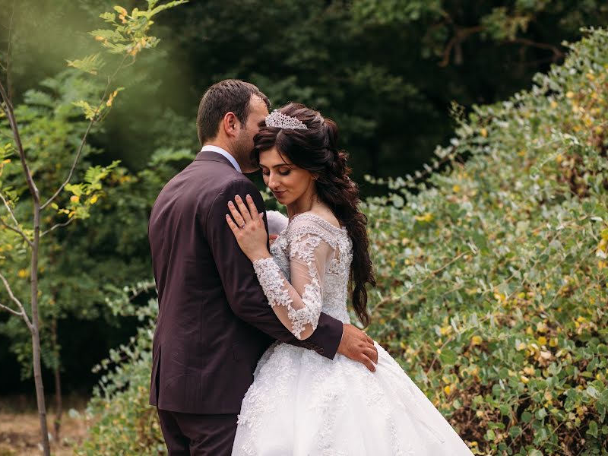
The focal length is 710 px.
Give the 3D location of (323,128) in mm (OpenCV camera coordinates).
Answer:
(76, -388, 2784)

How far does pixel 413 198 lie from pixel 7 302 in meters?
3.82

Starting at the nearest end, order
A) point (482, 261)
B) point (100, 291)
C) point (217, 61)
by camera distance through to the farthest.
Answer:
point (482, 261) → point (100, 291) → point (217, 61)

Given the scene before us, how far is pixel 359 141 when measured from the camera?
9.80 m

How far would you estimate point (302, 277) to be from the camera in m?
2.55

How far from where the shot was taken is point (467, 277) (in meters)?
4.04

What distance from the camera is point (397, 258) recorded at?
455cm

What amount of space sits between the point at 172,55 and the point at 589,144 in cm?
466

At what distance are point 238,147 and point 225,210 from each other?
404 millimetres

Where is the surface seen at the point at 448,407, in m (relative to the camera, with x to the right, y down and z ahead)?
(0.71, 0.88, 3.50)

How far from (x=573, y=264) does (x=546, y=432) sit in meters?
1.07

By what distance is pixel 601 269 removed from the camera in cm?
359

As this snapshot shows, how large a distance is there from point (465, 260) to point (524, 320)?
709 millimetres

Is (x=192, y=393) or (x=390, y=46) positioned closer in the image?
(x=192, y=393)

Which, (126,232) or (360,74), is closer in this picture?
(126,232)

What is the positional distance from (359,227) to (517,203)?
2.21m

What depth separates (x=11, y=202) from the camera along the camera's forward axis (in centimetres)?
377

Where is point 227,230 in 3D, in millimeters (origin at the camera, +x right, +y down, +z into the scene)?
(-268, 9, 2493)

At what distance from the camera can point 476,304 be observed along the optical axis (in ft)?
13.4

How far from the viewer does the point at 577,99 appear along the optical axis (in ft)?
17.1

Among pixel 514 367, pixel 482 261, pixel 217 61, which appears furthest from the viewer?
pixel 217 61

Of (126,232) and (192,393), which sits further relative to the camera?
(126,232)

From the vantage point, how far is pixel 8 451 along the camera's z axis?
210 inches
